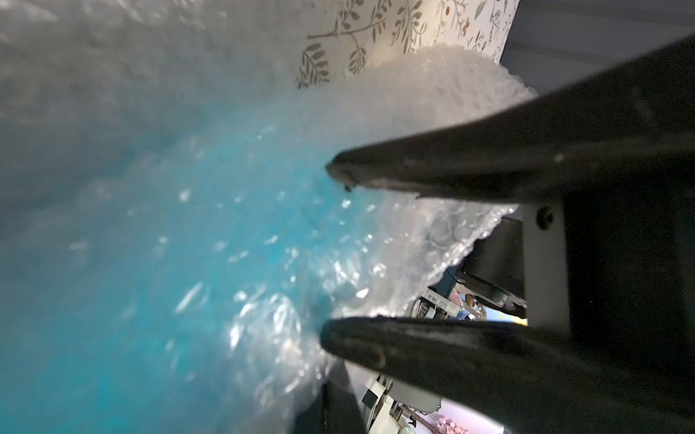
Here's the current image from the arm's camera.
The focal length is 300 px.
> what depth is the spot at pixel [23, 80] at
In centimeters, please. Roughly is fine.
5cm or so.
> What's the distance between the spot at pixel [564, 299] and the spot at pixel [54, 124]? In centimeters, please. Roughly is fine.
The distance is about 14cm.
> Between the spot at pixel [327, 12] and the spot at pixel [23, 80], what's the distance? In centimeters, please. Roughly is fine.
Best guess: 10cm.
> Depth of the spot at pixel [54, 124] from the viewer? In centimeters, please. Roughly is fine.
6cm, roughly.
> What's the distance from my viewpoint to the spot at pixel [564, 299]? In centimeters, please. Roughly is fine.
It's 9cm away.
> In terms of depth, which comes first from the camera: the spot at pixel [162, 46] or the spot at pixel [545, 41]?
That's the spot at pixel [162, 46].
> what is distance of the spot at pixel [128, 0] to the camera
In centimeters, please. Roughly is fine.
The depth is 6cm.
